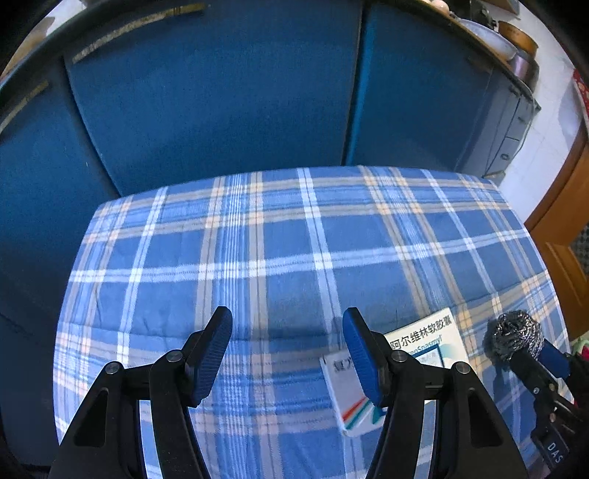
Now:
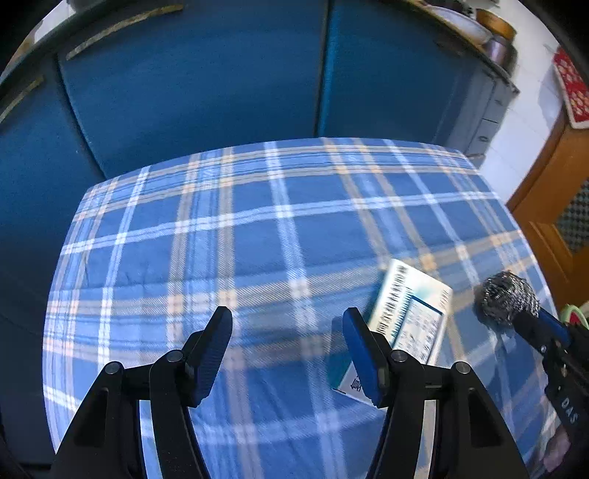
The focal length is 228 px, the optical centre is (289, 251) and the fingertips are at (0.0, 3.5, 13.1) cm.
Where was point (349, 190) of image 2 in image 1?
[391, 235]
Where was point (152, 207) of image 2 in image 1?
[171, 241]
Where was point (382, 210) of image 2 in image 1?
[424, 260]
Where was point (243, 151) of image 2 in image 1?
[274, 179]
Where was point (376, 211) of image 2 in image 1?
[417, 261]
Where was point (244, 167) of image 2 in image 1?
[276, 199]
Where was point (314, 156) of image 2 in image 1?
[353, 189]
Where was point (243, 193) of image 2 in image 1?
[276, 235]
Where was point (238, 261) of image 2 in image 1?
[272, 321]
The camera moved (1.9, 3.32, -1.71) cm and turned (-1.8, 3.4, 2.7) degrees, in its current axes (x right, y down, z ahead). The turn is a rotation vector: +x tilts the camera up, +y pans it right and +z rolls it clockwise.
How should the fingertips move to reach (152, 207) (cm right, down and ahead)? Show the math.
Same point in image 1: (171, 241)
Lens distortion: too large to triangulate
Estimated depth ≈ 18.6 cm
Right of the camera ≈ -13.0 cm
Down from the camera ≈ -4.2 cm
From the fingertips = (right, down, depth) − fingertips = (-13.0, -4.2, 18.6) − (0.0, 3.5, 13.1) = (-13.0, -7.7, 5.5) cm
Between the fingers? no
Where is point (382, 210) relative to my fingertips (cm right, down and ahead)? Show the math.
Same point in image 1: (424, 260)
Lens distortion: too large to triangulate
Estimated depth ≈ 18.6 cm
Right of the camera ≈ 8.1 cm
Down from the camera ≈ -3.6 cm
From the fingertips = (right, down, depth) − fingertips = (8.1, -3.6, 18.6) − (0.0, 3.5, 13.1) = (8.1, -7.1, 5.5) cm
Between the fingers? no
